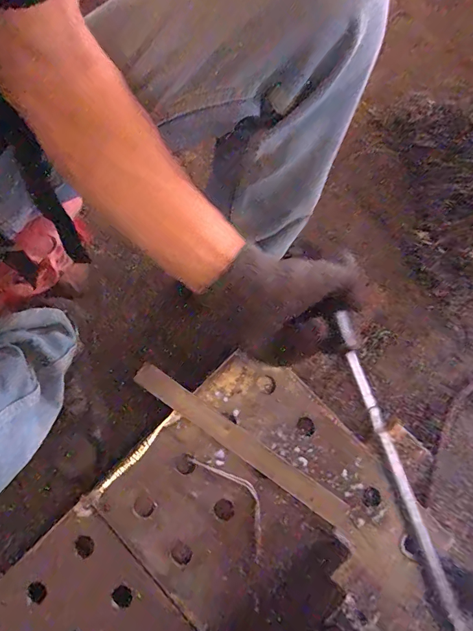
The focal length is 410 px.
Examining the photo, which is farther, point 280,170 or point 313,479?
point 313,479

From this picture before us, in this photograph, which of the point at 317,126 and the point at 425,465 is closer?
the point at 317,126

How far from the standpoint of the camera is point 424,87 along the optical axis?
13.93 inches

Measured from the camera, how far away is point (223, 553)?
53.2 centimetres

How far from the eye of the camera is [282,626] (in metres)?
0.51

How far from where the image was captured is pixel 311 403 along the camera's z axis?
1.884ft

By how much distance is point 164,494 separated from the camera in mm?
546

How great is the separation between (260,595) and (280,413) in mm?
210

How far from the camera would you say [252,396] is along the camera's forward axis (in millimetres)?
570

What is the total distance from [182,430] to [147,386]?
0.07 metres

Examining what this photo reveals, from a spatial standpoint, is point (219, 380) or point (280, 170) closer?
point (280, 170)

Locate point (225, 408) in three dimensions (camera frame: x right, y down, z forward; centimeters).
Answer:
(-1.8, 12.4, 56.3)

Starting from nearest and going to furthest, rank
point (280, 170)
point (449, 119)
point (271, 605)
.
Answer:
point (449, 119) → point (280, 170) → point (271, 605)

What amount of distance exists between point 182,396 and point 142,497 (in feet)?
0.45

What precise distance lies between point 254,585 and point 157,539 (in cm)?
12.9

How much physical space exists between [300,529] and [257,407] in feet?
0.51

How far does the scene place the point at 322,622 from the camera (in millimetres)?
510

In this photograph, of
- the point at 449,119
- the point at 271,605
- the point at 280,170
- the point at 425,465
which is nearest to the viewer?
the point at 449,119

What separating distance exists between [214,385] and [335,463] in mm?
188

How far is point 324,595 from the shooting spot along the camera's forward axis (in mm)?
524

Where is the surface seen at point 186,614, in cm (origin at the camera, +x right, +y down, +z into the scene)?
(-6.3, 35.7, 51.5)

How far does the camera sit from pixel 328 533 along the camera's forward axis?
550mm

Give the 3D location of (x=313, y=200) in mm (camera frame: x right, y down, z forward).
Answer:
(81, -124, 441)
